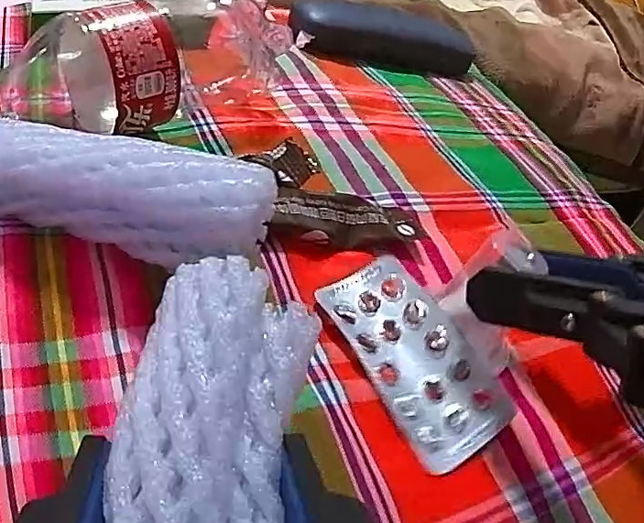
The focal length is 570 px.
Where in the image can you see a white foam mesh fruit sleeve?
(195, 489)

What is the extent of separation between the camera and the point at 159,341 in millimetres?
111

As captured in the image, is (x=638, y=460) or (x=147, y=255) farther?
(x=638, y=460)

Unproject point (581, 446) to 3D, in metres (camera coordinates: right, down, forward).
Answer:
(0.101, 0.066, 0.189)

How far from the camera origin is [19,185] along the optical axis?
158 mm

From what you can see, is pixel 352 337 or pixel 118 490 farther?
pixel 352 337

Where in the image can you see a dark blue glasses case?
(378, 36)

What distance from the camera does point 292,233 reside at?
0.682ft

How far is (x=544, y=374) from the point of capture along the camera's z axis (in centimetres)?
20.9

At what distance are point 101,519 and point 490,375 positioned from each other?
14.5 cm

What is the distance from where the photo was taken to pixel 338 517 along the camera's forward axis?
0.288 ft

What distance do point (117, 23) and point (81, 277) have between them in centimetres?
10.4

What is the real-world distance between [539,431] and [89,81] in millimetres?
210

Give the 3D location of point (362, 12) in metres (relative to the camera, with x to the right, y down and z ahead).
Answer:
(0.036, -0.179, 0.380)

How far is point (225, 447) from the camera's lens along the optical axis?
0.325ft

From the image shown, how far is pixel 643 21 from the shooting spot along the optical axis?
1.067m

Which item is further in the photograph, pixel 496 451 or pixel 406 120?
pixel 406 120

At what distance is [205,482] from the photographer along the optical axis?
93 mm

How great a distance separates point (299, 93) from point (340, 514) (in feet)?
0.837
